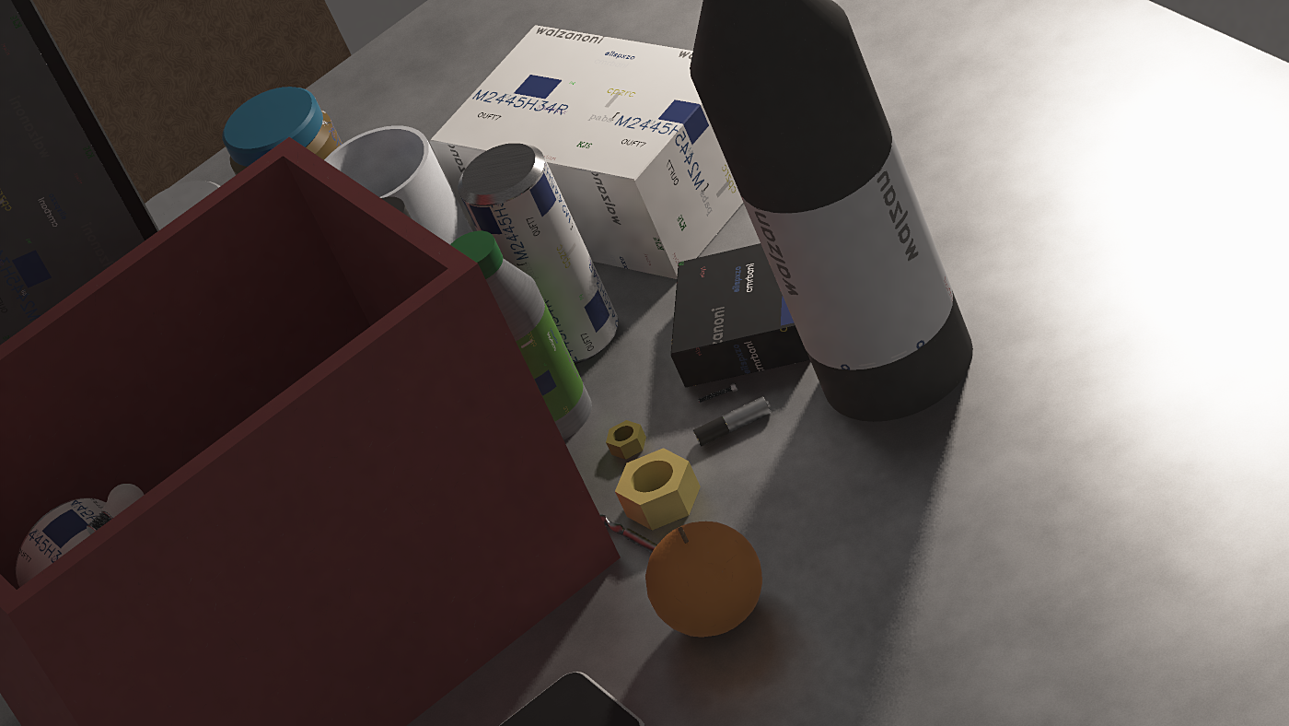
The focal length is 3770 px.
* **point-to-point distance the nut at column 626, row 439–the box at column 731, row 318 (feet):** 0.3
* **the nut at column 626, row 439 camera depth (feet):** 7.0
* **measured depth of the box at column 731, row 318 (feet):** 7.1
